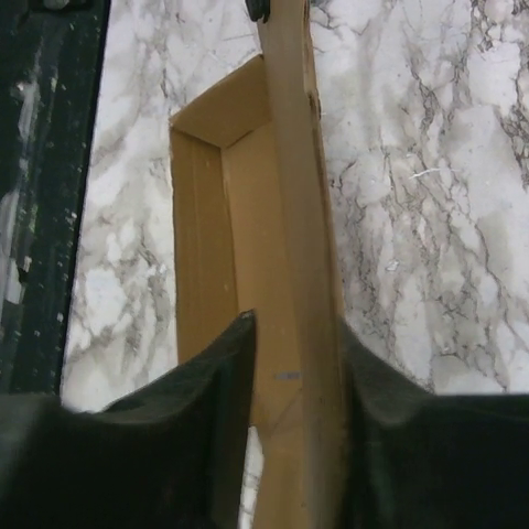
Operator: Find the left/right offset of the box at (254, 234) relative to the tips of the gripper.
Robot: Best guess: 0.029 m left.
